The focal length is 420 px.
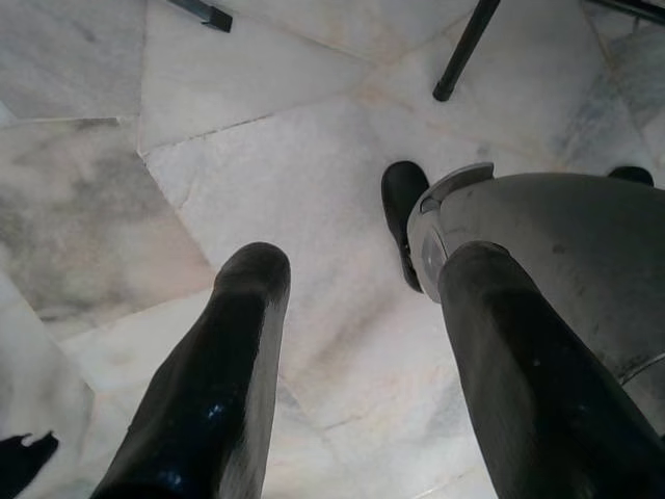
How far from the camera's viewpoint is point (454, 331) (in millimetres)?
98

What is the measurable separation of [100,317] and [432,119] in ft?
1.916

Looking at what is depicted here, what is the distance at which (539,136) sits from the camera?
56.7cm

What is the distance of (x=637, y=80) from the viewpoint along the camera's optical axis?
0.542 meters

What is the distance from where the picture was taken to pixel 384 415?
663 millimetres

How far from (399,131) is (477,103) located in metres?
0.109

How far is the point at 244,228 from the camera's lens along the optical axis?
61.1 cm

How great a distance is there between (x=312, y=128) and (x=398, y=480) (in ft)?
1.896

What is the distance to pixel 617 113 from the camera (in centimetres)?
55.4

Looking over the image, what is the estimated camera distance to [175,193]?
0.604 m

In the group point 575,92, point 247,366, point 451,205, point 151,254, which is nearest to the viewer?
point 247,366

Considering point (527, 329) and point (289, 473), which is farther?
point (289, 473)

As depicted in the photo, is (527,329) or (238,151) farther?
(238,151)

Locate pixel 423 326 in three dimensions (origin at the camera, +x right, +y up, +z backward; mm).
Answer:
(131, -111, -625)

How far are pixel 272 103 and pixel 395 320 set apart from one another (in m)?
0.357

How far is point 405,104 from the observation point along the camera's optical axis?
563 millimetres

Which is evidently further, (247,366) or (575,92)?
(575,92)

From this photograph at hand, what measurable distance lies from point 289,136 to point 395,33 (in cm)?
19.3

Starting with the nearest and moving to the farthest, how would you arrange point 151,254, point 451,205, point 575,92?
point 451,205
point 575,92
point 151,254

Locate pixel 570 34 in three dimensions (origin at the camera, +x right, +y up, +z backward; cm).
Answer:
(30.3, 28.0, -53.3)

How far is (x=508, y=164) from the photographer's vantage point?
577mm

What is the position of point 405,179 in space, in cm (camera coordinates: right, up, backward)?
(9.5, 9.8, -56.6)

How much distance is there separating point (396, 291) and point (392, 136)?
0.725 feet
